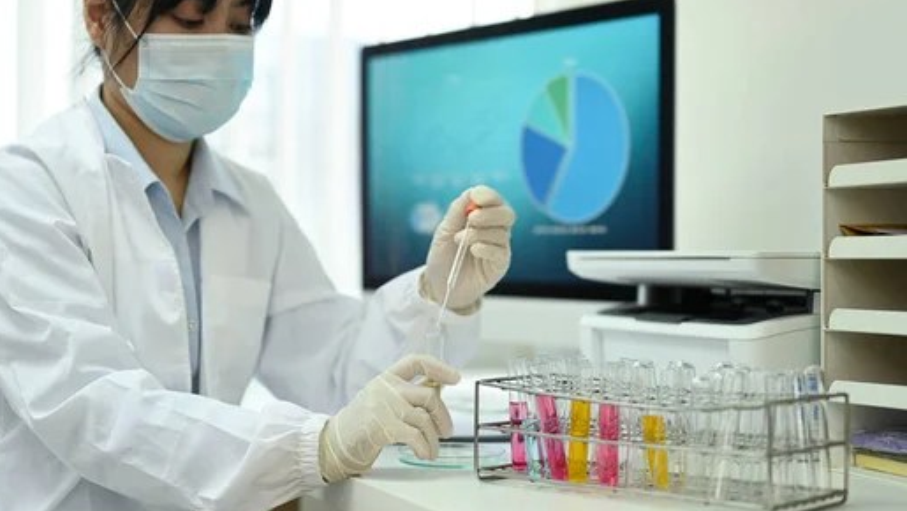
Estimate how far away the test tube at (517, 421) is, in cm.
100.6
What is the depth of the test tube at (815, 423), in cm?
89.6
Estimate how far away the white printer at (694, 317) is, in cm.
124.0
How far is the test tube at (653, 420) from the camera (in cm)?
92.0
